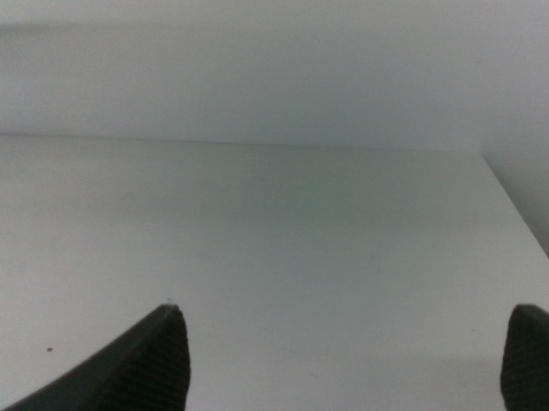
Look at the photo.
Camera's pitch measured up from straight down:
62°
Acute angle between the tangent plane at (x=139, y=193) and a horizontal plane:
0°
